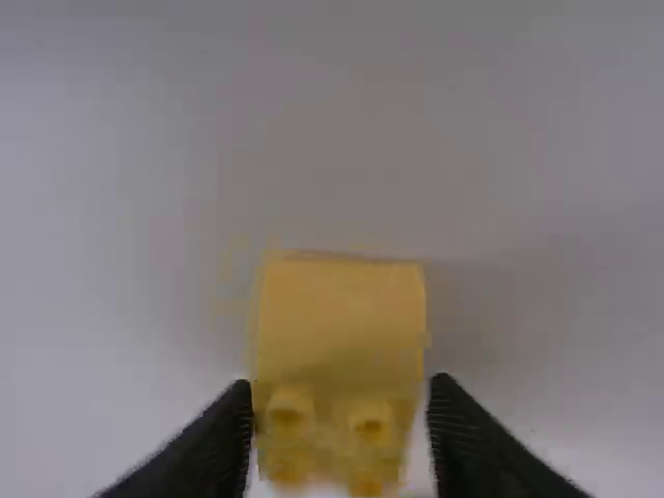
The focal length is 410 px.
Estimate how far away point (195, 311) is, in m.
0.098
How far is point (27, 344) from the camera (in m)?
0.111
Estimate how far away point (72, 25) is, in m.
0.068
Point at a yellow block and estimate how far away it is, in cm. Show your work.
Position in the image: (341, 322)
Endpoints: (253, 371), (423, 379)
Apparent span = sqrt((423 - 253)^2 + (379 - 371)^2) = 170 px
Real span ≈ 3.3 cm
Distance from the camera = focal length * real span / apparent span = 410 * 3.3 / 170 = 8.0 cm
